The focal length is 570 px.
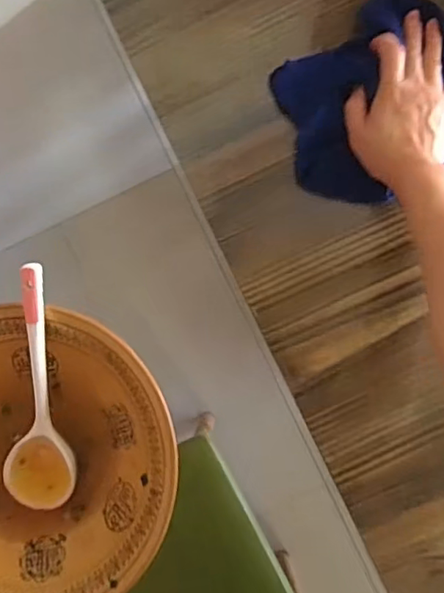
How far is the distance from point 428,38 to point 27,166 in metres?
0.723

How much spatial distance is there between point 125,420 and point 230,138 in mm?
293

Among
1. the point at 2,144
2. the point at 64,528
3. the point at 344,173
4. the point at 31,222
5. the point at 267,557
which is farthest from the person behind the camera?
the point at 31,222

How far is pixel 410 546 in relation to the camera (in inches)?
20.33

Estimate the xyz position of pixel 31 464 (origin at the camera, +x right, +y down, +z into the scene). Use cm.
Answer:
(-13.1, 11.6, 39.3)

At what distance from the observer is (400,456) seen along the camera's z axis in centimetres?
52.5

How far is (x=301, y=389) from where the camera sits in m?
0.535

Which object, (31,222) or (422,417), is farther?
(31,222)

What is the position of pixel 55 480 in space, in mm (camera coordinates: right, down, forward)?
(-114, 126, 389)

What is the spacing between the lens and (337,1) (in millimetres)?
538

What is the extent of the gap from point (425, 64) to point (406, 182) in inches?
5.04

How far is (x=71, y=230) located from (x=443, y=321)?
0.980 meters

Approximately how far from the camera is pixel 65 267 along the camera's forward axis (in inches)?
49.56

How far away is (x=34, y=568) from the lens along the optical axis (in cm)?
37.9

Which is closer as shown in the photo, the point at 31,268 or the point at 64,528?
the point at 31,268

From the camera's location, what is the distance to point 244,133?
0.543 m

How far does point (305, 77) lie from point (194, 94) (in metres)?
0.106

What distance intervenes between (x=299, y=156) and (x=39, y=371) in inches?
12.27

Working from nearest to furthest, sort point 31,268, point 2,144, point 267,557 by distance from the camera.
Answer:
point 31,268 < point 267,557 < point 2,144

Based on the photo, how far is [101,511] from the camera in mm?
388

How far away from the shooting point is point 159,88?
54.2cm

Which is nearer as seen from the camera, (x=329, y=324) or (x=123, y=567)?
(x=123, y=567)

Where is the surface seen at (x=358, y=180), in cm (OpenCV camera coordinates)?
(12.5, -10.6, 52.0)
